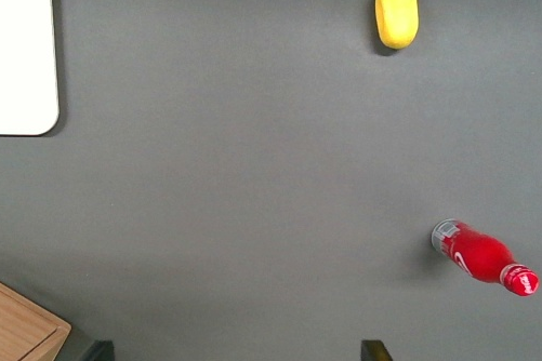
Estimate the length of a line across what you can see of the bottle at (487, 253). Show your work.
True span: about 5.0 cm
Endpoints: (475, 278), (495, 239)
Span in pixels = sqrt((495 - 475)^2 + (278 - 239)^2) = 44 px
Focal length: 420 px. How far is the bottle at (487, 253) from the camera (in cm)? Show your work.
Depth = focal length * true span / span in pixels = 420 * 5.0 / 44 = 47.7 cm
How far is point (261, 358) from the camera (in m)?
0.62
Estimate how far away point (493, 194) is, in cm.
57.0
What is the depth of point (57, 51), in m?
0.55
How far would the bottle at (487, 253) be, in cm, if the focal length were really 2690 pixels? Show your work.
Depth = focal length * true span / span in pixels = 2690 * 5.0 / 44 = 305.7 cm
